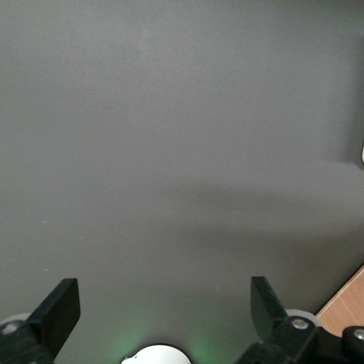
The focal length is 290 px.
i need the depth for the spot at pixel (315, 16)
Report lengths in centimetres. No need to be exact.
50
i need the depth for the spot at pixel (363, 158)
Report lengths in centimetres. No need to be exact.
55
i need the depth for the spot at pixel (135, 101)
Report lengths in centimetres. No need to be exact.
54
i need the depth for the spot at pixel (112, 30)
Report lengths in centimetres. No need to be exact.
51
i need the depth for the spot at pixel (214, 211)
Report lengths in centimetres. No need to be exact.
59
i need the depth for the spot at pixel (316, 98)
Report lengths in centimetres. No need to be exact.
53
